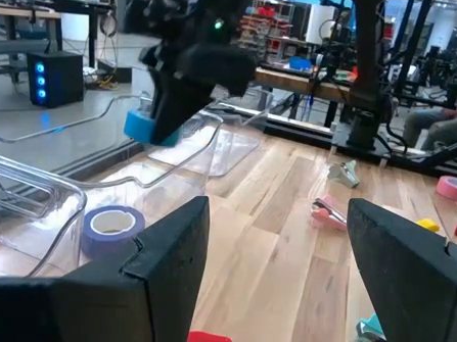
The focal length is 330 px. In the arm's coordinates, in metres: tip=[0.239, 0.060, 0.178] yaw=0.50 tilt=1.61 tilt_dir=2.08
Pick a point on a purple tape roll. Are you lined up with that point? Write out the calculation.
Purple tape roll: at (116, 223)
Going straight down, the gripper lands: below the picture
Offset right in the picture ≈ -0.128 m
Offset up in the picture ≈ 0.204 m
Picture right, in the arm's axes = (cos(yaw), sin(yaw)) = (cos(0.50), sin(0.50)) = (0.878, 0.479)
Picture up, in the arm's axes = (-sin(yaw), cos(yaw)) = (-0.479, 0.878)
Move = offset right × picture right + offset up × picture up = -0.128 × (0.878, 0.479) + 0.204 × (-0.479, 0.878) = (-0.210, 0.118) m
New position = tip + move = (0.239, 0.060) + (-0.210, 0.118) = (0.029, 0.178) m
Length of the move = √((-0.210)² + 0.118²) = 0.241 m
Lined up (within 0.02 m)? 0.241 ≥ 0.02, so no
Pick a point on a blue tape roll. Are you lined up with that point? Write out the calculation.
Blue tape roll: at (140, 124)
Going straight down, the gripper lands: below the picture
Offset right in the picture ≈ -0.121 m
Offset up in the picture ≈ 0.243 m
Picture right, in the arm's axes = (cos(yaw), sin(yaw)) = (cos(0.50), sin(0.50)) = (0.878, 0.479)
Picture up, in the arm's axes = (-sin(yaw), cos(yaw)) = (-0.479, 0.878)
Move = offset right × picture right + offset up × picture up = -0.121 × (0.878, 0.479) + 0.243 × (-0.479, 0.878) = (-0.223, 0.155) m
New position = tip + move = (0.239, 0.060) + (-0.223, 0.155) = (0.016, 0.215) m
Length of the move = √((-0.223)² + 0.155²) = 0.272 m
Lined up (within 0.02 m)? 0.272 ≥ 0.02, so no
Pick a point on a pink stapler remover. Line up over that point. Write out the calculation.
Pink stapler remover: at (328, 217)
Going straight down, the gripper lands: below the picture
Offset right in the picture ≈ 0.122 m
Offset up in the picture ≈ 0.314 m
Picture right, in the arm's axes = (cos(yaw), sin(yaw)) = (cos(0.50), sin(0.50)) = (0.878, 0.479)
Picture up, in the arm's axes = (-sin(yaw), cos(yaw)) = (-0.479, 0.878)
Move = offset right × picture right + offset up × picture up = 0.122 × (0.878, 0.479) + 0.314 × (-0.479, 0.878) = (-0.043, 0.334) m
New position = tip + move = (0.239, 0.060) + (-0.043, 0.334) = (0.196, 0.394) m
Length of the move = √((-0.043)² + 0.334²) = 0.337 m
Already lined up (within 0.02 m)? 0.337 ≥ 0.02, so no
